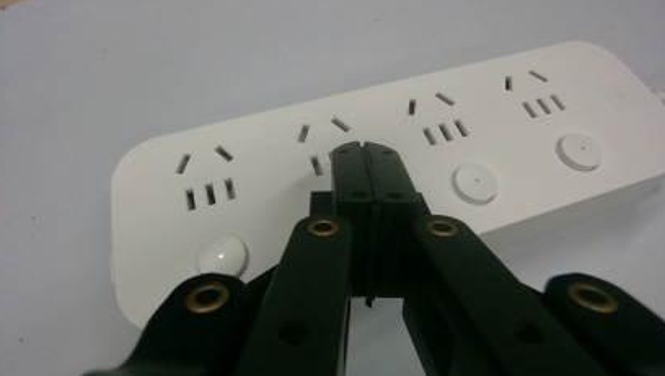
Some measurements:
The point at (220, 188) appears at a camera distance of 4.6 in.
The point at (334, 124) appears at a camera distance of 5.2 in.
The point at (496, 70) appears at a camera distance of 5.6 in.
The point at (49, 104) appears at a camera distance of 6.8 in.
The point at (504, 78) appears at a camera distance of 5.5 in.
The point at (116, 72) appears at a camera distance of 7.2 in.
